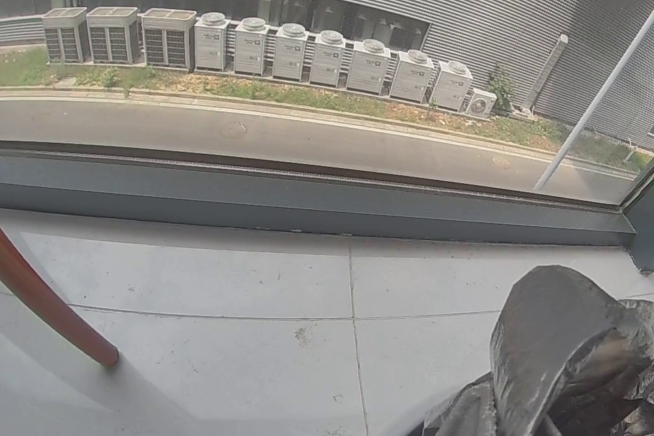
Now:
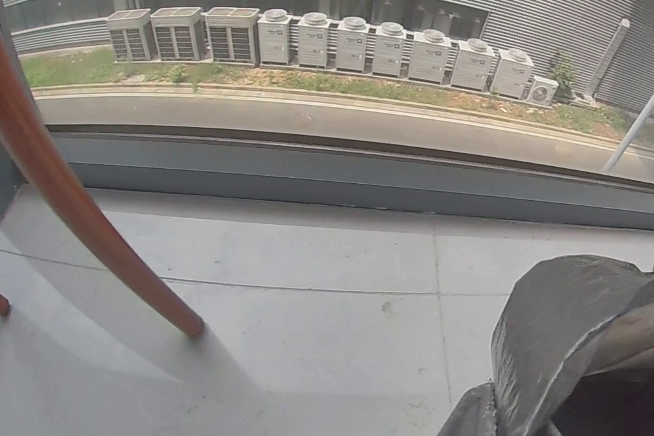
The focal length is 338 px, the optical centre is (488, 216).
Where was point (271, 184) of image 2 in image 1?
[199, 196]
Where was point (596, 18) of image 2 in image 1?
[535, 33]
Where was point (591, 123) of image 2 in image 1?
[528, 135]
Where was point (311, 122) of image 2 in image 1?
[242, 131]
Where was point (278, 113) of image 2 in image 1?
[209, 120]
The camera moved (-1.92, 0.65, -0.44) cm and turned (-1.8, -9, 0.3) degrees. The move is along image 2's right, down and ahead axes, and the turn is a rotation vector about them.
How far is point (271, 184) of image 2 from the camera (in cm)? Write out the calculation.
Same point in image 1: (199, 196)
Lens distortion: too large to triangulate
Depth ≈ 42.7 cm
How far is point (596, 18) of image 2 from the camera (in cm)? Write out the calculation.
Same point in image 1: (535, 33)
Lens distortion: too large to triangulate
Depth ≈ 41.7 cm
